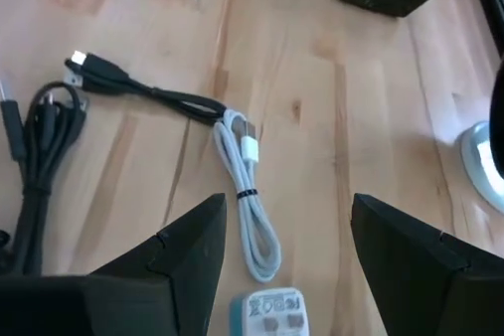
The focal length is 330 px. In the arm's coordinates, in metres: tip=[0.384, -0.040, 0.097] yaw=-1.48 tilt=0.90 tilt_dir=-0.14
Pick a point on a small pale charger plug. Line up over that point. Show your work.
Small pale charger plug: pixel (268, 311)
Going straight down, the gripper lands at: (235, 268)
Gap right in the image ≈ 0.013 m
Gap up in the image ≈ -0.026 m
Image right, in the arm's axes = (cos(yaw), sin(yaw)) = (cos(-1.48), sin(-1.48)) = (0.091, -0.996)
Image up, in the arm's axes = (-sin(yaw), cos(yaw)) = (0.996, 0.091)
Move = gap right × image right + gap up × image up = 0.013 × (0.091, -0.996) + (-0.026) × (0.996, 0.091) = (-0.025, -0.015) m
Target = tip + move = (0.384, -0.040) + (-0.025, -0.015) = (0.359, -0.055) m
Distance to move = √((-0.025)² + (-0.015)²) = 0.029 m
Lined up to begin with (within 0.02 m)? 0.029 ≥ 0.02, so no
